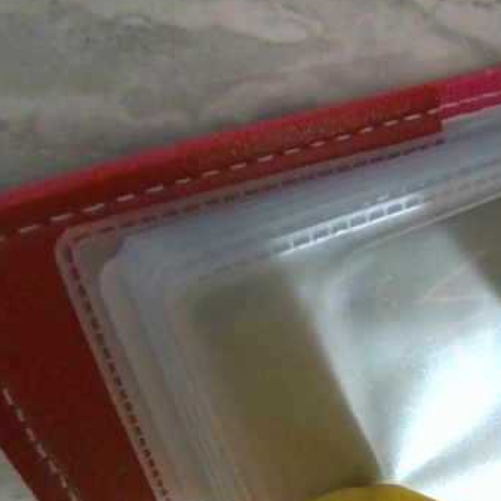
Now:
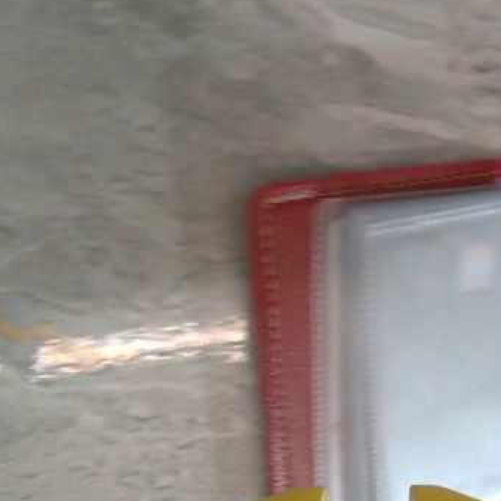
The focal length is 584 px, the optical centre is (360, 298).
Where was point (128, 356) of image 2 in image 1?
out of view
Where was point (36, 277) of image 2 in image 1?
out of view
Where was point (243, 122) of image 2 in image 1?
out of view
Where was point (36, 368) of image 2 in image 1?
out of view
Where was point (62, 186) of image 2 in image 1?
out of view
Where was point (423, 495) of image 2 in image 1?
on the gripper
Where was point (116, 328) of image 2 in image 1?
out of view
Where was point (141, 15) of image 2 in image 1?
out of view
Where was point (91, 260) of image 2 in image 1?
out of view
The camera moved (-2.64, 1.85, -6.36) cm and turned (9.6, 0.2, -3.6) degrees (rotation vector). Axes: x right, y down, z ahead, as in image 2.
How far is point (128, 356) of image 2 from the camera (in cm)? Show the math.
Match in image 1: out of view, so can't triangulate
Depth ≈ 12.4 cm
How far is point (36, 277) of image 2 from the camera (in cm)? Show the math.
Match in image 1: out of view, so can't triangulate
Depth ≈ 11.1 cm
